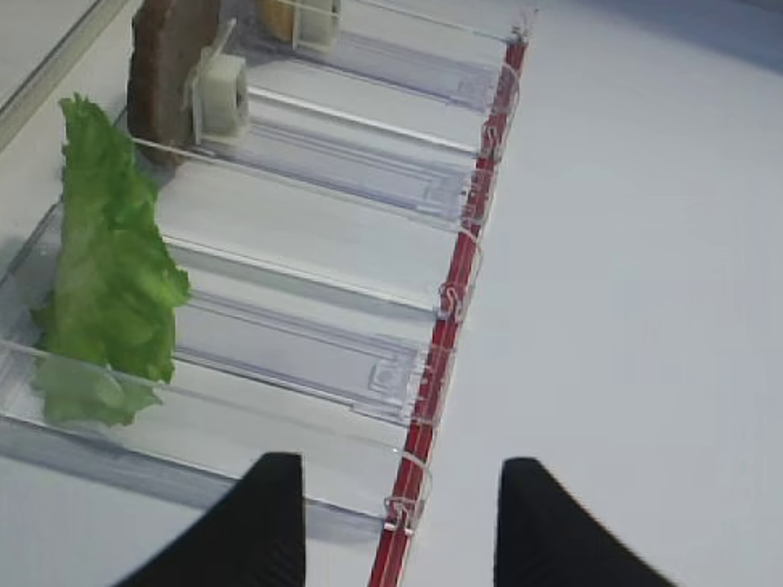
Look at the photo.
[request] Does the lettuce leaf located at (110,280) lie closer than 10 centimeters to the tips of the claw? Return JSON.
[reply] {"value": false}
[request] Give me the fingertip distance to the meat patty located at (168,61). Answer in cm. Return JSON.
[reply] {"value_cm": 27}
